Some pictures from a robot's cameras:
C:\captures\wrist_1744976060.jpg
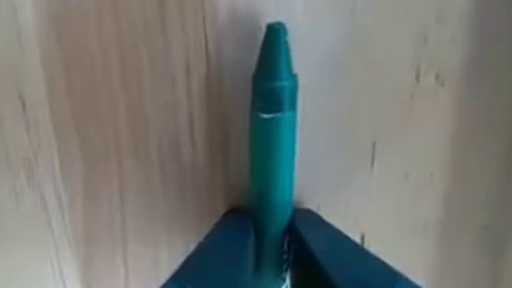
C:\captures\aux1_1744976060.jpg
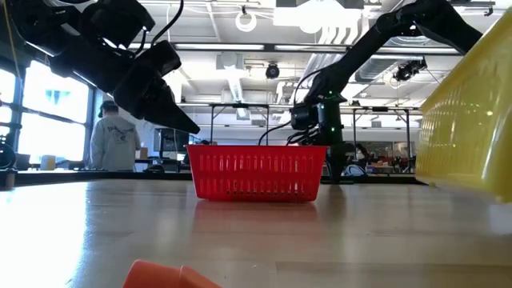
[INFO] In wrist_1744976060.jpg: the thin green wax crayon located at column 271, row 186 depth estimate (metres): 0.10
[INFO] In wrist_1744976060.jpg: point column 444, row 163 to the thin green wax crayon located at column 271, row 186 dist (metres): 0.04
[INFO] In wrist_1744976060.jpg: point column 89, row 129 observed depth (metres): 0.10
